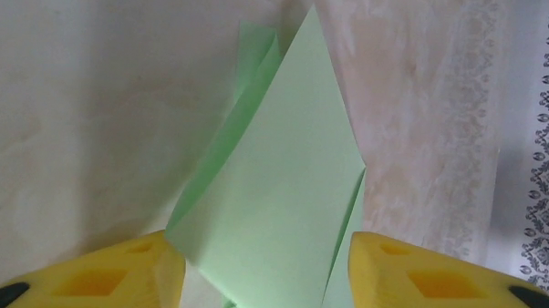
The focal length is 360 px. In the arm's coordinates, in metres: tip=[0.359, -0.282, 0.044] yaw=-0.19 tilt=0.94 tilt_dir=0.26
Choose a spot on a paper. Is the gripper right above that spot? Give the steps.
Paper: pixel (264, 210)
Going straight down, the gripper lands at: (231, 235)
Error right in the image: about 0.017 m
Error up in the image: about 0.002 m
Image right, in the arm's axes = (cos(yaw), sin(yaw)) = (cos(-0.19), sin(-0.19)) = (0.982, -0.189)
Image up, in the arm's axes = (-sin(yaw), cos(yaw)) = (0.189, 0.982)
Move = error right * image right + error up * image up = 0.017 * (0.982, -0.189) + 0.002 * (0.189, 0.982) = (0.017, -0.001) m
New position = tip + move = (0.359, -0.282) + (0.017, -0.001) = (0.376, -0.283) m
Distance to move = sqrt(0.017^2 + (-0.001)^2) = 0.017 m
Lined up (within 0.02 m)? 0.017 < 0.02, so yes
